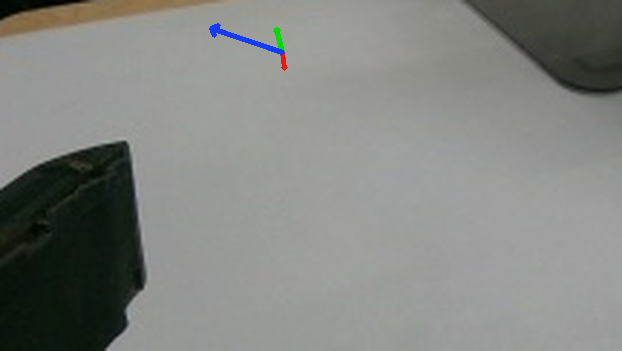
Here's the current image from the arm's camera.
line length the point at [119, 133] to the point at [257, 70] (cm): 7.9
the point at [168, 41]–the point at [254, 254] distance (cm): 19.6
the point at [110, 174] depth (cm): 8.2
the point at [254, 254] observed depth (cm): 23.2
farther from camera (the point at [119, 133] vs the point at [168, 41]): point at [168, 41]
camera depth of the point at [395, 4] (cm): 39.2
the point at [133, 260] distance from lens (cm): 8.6
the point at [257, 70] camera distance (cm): 34.2
